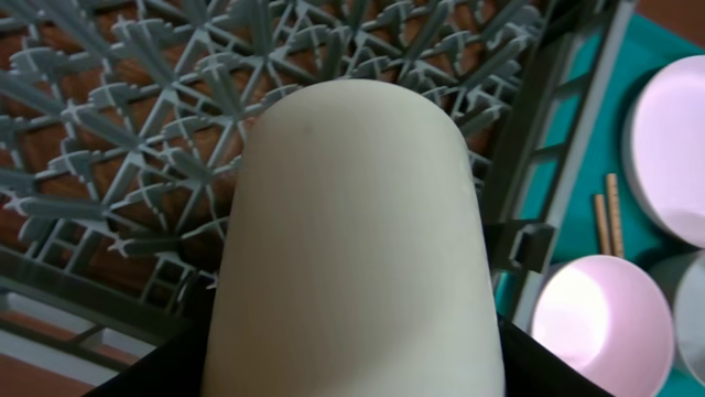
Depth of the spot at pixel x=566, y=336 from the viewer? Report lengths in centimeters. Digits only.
30.6

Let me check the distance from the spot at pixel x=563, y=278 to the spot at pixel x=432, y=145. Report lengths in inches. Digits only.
11.2

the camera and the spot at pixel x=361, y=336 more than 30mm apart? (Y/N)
Y

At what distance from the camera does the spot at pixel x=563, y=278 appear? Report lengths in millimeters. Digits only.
307

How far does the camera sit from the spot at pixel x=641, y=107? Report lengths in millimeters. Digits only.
324

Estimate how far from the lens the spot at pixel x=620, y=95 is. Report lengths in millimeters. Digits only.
341

